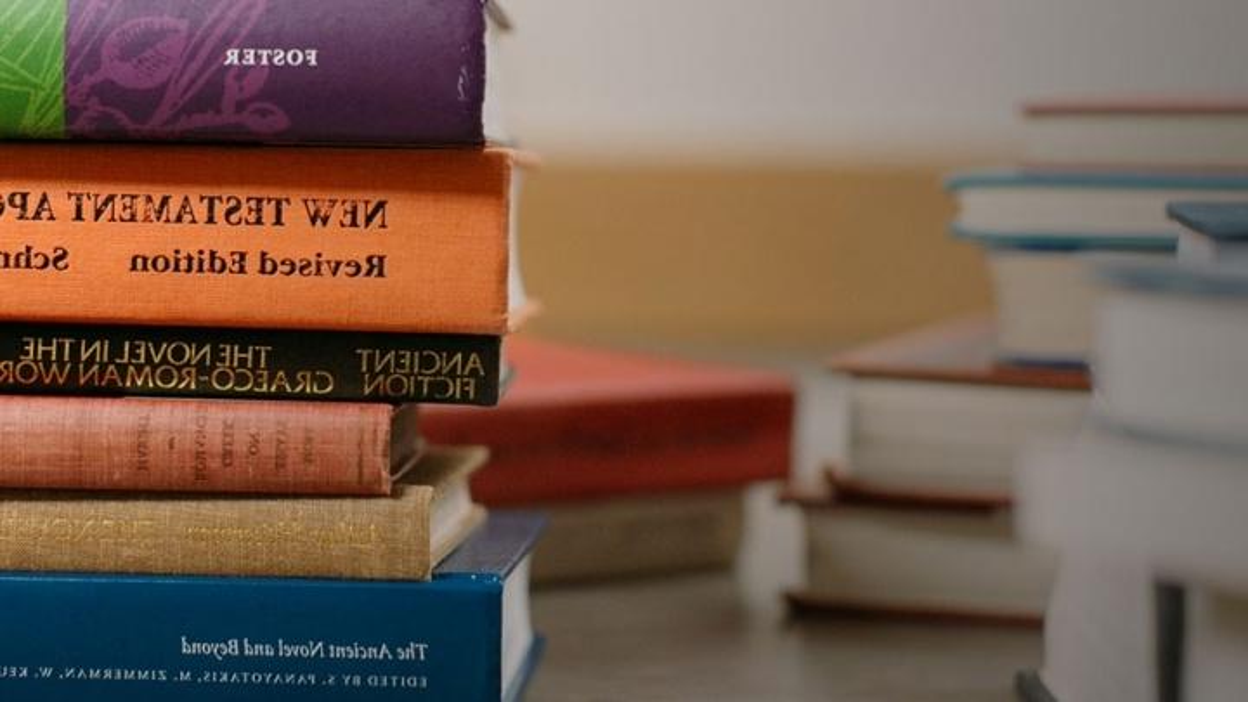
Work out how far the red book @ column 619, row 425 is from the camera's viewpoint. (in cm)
83.1

